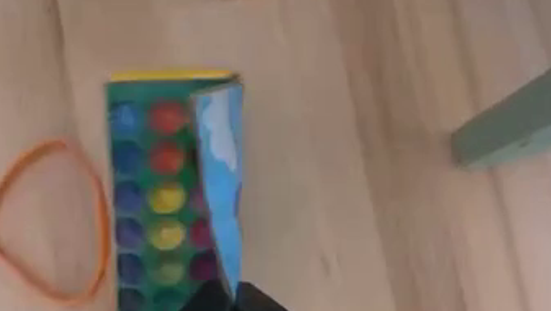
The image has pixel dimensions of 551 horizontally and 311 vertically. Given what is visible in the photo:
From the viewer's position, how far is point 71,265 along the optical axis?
7.97 inches

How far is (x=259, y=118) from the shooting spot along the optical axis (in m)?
0.225

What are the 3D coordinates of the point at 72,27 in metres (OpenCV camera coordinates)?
(-0.087, -0.056, 0.223)

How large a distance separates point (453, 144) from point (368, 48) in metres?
0.053

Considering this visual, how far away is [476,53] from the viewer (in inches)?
9.59

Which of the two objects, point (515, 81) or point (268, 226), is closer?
point (268, 226)

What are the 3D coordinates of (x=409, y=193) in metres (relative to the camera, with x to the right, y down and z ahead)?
(0.053, 0.016, 0.227)

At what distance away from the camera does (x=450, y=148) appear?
0.766 feet

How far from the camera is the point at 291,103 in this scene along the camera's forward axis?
0.229 meters

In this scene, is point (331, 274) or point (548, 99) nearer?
point (548, 99)

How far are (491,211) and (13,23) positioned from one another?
215mm

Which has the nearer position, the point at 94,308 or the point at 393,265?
the point at 94,308

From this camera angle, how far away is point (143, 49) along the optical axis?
225 mm

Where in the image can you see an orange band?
(46, 221)

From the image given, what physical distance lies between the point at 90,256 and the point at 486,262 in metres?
0.160

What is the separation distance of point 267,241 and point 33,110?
0.112 m

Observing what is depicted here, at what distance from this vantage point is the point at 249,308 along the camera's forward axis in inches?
3.45

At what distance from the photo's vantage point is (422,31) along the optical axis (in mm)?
242
